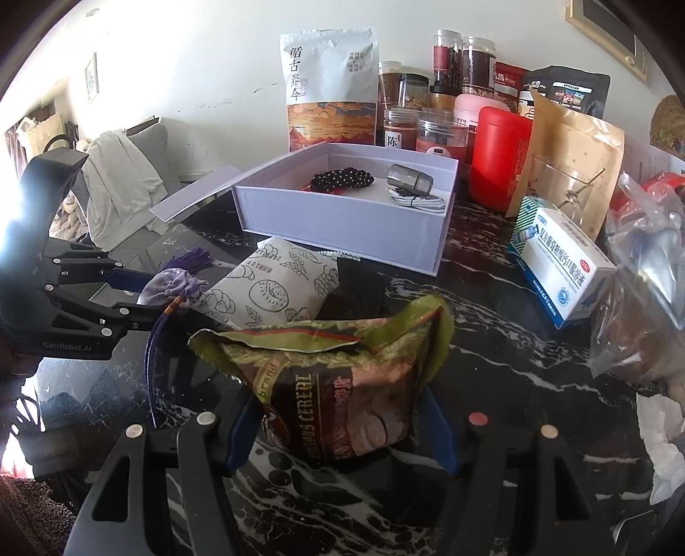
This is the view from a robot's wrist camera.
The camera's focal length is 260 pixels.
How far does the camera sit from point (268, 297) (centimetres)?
15.8 centimetres
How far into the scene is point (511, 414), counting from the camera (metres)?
0.131 metres
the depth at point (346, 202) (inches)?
8.4 inches
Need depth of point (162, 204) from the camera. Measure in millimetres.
397 millimetres
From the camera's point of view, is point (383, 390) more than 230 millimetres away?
no
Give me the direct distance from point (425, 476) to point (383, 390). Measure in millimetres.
72 millimetres
